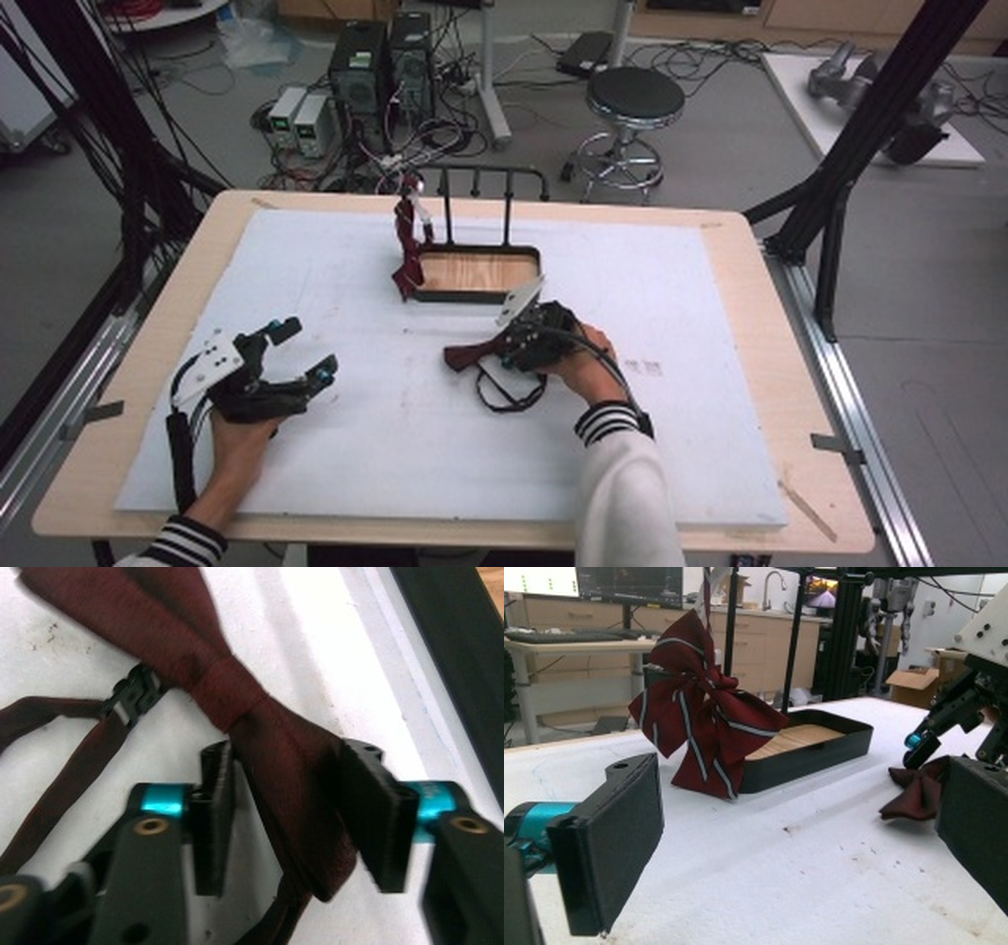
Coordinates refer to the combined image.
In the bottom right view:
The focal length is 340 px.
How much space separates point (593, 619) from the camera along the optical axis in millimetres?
2278

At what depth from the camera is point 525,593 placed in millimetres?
1400

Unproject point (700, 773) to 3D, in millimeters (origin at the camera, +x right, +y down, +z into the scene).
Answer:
(-45, 15, 282)

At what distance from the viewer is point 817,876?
0.643 ft

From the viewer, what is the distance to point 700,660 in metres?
0.275

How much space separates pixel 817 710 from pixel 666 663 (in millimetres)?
221

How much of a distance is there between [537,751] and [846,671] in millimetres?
1432

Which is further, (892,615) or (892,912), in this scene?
(892,615)

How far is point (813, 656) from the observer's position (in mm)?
3519

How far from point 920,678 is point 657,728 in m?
2.221

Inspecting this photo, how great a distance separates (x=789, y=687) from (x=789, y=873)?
26.0 centimetres

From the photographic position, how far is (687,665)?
27.7cm

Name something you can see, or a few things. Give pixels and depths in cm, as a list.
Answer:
- striped bow (703, 722): 28.4 cm

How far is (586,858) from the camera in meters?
0.066

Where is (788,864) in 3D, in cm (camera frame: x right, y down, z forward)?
(1.9, 6.5, 20.4)

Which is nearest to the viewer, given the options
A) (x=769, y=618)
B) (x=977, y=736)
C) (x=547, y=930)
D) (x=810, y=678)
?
(x=547, y=930)

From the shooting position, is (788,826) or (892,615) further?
(892,615)

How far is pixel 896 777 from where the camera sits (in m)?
0.323
